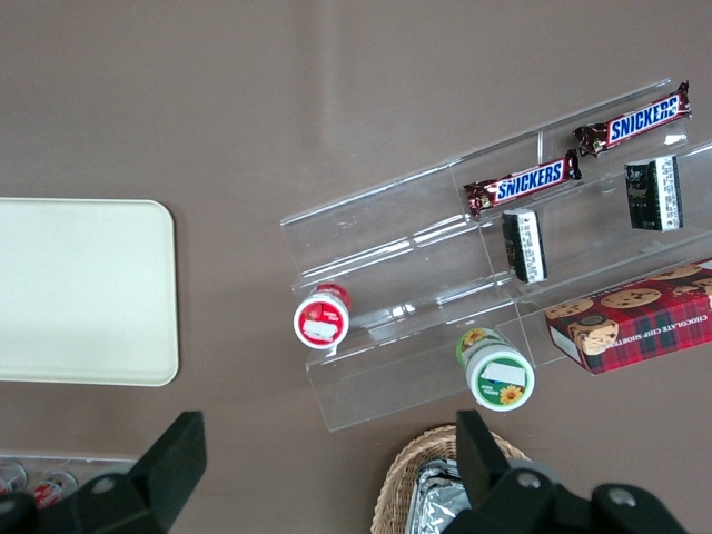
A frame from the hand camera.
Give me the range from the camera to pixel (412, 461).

Close to 59.5 cm.

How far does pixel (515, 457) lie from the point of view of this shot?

It's about 56.0 cm away.

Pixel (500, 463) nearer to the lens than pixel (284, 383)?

yes

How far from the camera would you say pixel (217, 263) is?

59.4 cm from the camera.

